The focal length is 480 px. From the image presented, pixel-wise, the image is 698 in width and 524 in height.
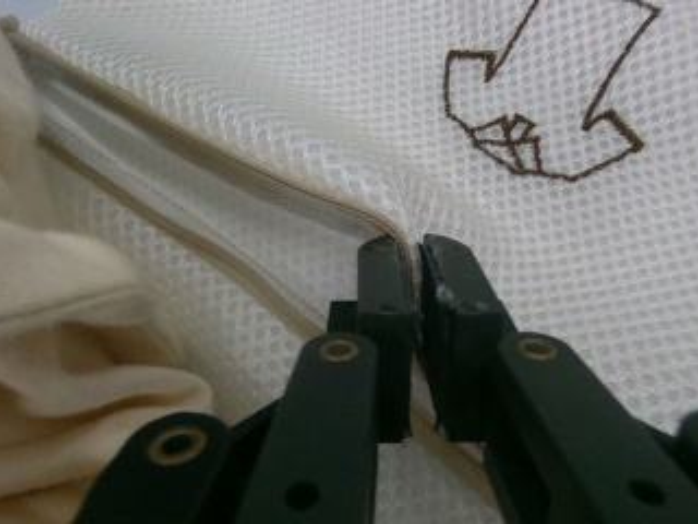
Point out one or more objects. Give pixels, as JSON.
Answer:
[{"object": "mesh bag", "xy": [686, 271]}, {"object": "garment", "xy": [20, 328]}]

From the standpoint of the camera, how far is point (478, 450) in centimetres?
8.7

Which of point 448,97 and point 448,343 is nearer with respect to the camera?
point 448,343

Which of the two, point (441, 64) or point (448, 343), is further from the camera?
point (441, 64)

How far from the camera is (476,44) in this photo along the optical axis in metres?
0.142

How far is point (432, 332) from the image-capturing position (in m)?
0.083

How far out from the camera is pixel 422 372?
89 mm

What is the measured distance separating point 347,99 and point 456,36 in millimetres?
40

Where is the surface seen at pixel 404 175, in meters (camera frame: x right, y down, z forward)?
(0.013, -0.020, 0.112)

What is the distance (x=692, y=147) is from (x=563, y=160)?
3.5cm

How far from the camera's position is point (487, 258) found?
11.0 centimetres

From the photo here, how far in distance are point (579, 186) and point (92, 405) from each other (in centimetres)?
12.2

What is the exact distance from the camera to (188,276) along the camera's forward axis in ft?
0.346

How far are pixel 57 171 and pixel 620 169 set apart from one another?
14.5 centimetres

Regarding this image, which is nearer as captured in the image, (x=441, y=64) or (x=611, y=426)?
(x=611, y=426)

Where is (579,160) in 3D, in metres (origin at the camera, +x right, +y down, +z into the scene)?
(0.064, -0.028, 0.126)

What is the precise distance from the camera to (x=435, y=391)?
0.082 m

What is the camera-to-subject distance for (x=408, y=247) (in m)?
0.097
